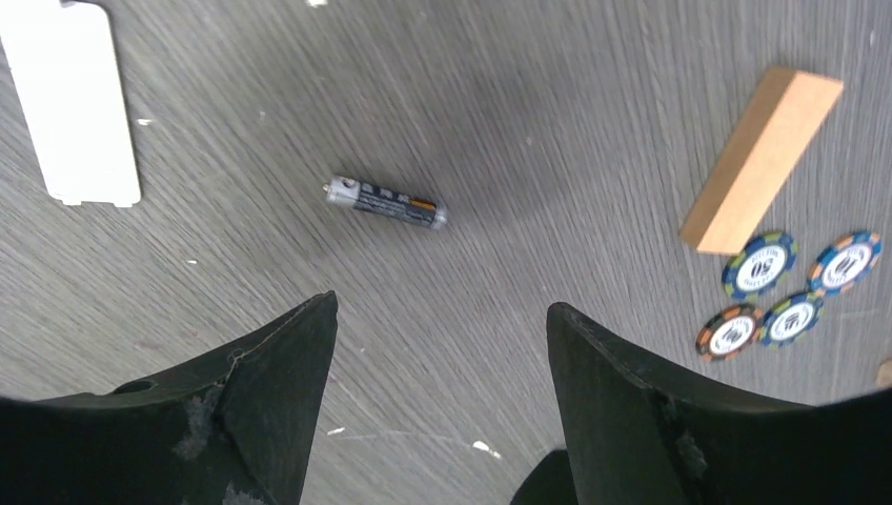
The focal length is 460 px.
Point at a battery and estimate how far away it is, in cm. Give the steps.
Pixel: (351, 194)
Edge pixels: (323, 186), (446, 217)
Size in the image = √((446 − 323)² + (217 − 186)²) = 127 px
True size ≈ 4.4 cm
Distance from the camera = focal length × true size / size in the image = 460 × 4.4 / 127 = 15.9 cm
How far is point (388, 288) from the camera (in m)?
0.18
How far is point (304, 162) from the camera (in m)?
0.15
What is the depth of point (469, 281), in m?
0.19
